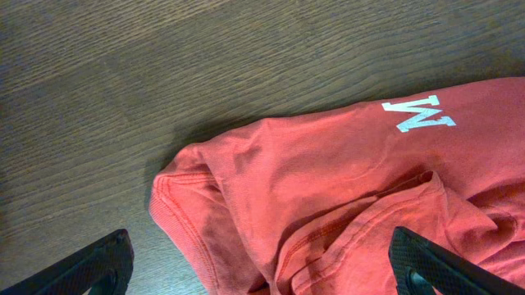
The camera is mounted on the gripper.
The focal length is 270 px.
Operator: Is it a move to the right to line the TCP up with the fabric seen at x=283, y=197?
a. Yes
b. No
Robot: a
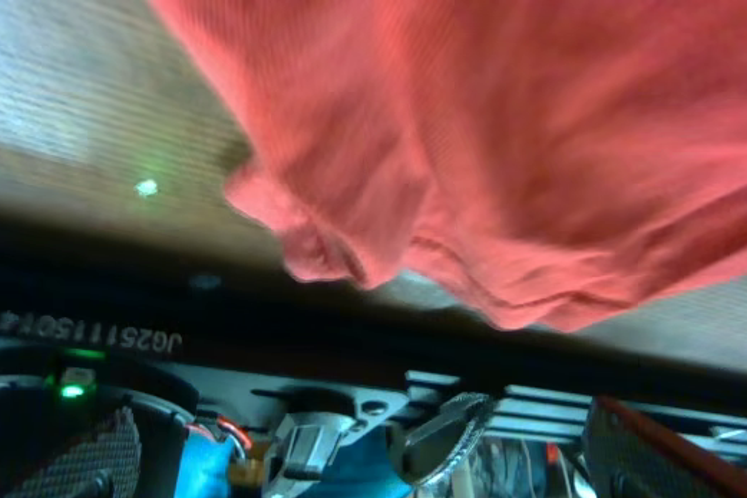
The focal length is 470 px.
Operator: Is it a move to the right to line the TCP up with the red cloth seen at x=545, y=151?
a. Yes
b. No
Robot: a
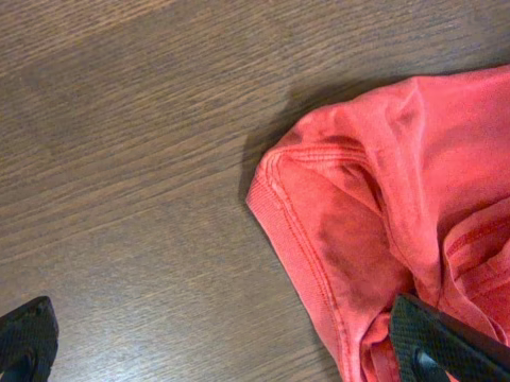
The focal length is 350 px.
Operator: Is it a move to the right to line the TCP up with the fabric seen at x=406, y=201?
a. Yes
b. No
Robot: a
